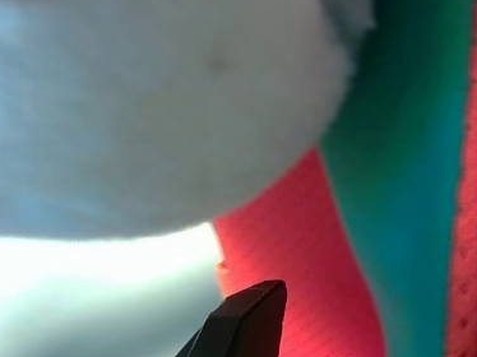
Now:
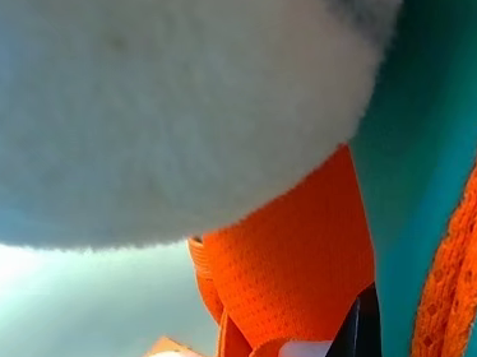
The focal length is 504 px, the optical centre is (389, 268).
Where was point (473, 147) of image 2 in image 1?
moved
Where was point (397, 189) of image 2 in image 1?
moved
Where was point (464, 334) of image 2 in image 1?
moved
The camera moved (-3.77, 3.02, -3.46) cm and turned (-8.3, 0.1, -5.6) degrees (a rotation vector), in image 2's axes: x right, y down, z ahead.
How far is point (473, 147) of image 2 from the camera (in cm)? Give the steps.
In image 1: it moved, so can't triangulate
Depth ≈ 5.7 cm
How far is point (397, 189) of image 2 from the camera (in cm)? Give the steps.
In image 1: it moved, so can't triangulate
Depth ≈ 6.9 cm
